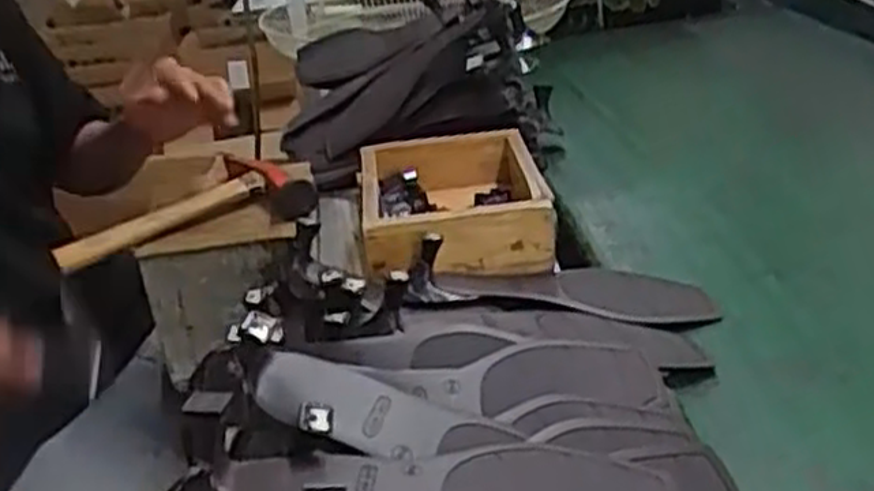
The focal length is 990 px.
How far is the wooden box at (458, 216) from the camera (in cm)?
85.3
